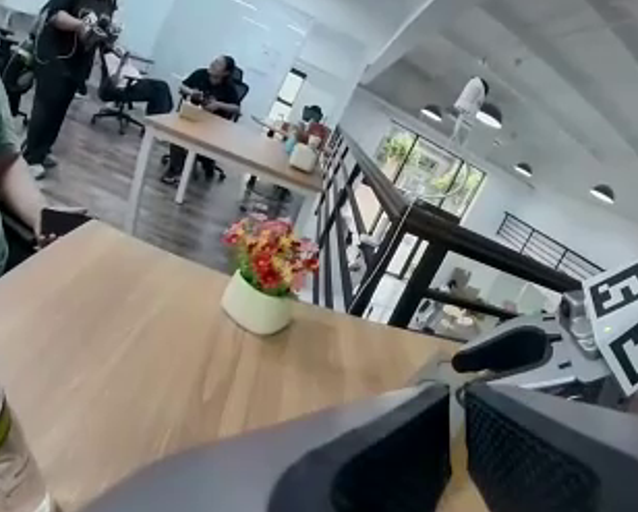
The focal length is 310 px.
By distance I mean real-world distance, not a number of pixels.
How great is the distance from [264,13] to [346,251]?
177.07 inches

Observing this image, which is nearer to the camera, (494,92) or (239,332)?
(239,332)

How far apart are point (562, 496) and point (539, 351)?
0.797 feet

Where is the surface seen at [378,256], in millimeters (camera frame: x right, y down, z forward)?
(175, 1, 954)

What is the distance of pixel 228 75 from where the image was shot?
3.04m

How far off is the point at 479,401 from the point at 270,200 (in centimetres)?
380.3

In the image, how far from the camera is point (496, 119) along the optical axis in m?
3.42

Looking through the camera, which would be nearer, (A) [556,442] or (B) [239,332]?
(A) [556,442]

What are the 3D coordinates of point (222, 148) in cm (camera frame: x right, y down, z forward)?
(-52.2, -54.1, 167.8)

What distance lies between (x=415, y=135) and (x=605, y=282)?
6828mm

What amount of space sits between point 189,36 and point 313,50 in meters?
1.86

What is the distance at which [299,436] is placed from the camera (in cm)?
8.0

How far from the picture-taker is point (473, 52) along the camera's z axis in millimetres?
4185

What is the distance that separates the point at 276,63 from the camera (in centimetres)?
447.0

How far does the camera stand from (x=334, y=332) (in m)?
0.68

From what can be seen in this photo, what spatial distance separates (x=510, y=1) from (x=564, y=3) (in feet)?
2.54

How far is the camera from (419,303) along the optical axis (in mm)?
989

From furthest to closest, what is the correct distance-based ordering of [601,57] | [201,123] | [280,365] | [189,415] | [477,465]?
[601,57]
[201,123]
[280,365]
[189,415]
[477,465]

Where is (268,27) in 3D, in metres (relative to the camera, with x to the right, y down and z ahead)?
(-1.000, -3.277, 4.236)

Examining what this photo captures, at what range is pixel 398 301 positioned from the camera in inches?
40.01

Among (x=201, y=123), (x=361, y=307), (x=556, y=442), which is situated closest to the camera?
(x=556, y=442)

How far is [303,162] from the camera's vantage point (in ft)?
6.18
